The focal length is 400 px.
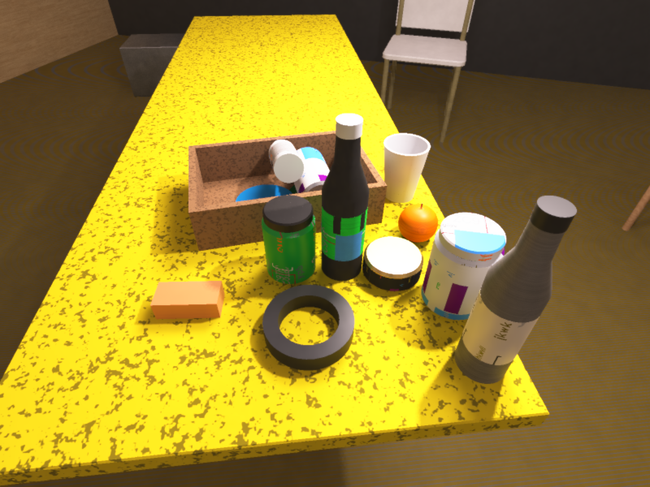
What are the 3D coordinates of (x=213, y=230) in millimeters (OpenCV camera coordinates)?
(-167, -19, 600)

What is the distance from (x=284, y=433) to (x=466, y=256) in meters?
0.27

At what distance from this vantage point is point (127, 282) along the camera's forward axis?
568 mm

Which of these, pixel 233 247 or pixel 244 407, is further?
pixel 233 247

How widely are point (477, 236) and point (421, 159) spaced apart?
0.759ft

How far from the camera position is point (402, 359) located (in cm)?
48.1

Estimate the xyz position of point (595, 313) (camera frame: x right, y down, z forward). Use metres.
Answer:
(0.972, 0.252, 1.434)

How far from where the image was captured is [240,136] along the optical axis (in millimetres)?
899

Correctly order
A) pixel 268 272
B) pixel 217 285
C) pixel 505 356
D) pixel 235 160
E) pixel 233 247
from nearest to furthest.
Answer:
pixel 505 356
pixel 217 285
pixel 268 272
pixel 233 247
pixel 235 160

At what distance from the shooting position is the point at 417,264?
553 mm

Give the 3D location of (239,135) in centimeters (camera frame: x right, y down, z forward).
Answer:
(-19.4, -24.5, 90.5)

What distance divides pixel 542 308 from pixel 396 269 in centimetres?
20.3

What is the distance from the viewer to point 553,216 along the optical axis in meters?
0.32

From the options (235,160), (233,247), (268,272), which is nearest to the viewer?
(268,272)

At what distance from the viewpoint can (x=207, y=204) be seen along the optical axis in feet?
2.31

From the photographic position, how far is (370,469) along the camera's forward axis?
104.3 centimetres

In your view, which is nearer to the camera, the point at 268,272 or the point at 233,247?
the point at 268,272

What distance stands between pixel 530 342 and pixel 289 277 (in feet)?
3.66

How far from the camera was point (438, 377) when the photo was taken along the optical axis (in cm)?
46.4

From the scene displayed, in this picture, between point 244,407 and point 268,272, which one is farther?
point 268,272

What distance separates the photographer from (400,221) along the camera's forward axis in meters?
0.62

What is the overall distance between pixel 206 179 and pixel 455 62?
1802mm

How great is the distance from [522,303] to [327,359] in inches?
8.55
